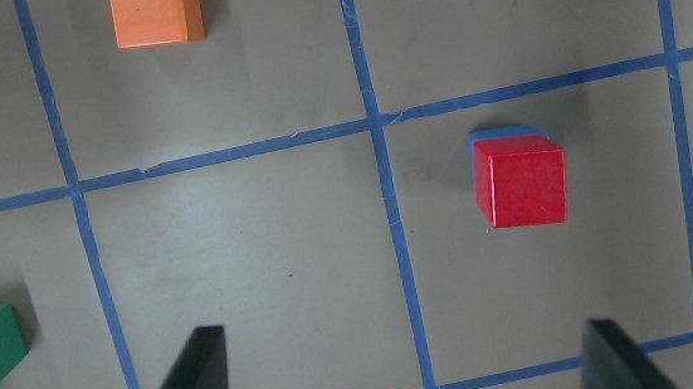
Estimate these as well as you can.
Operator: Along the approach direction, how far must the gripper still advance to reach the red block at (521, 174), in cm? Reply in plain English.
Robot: Looking down the gripper's axis, the fingertips are behind the red block at (521, 174) by 21.5 cm.
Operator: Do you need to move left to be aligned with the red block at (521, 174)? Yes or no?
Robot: no
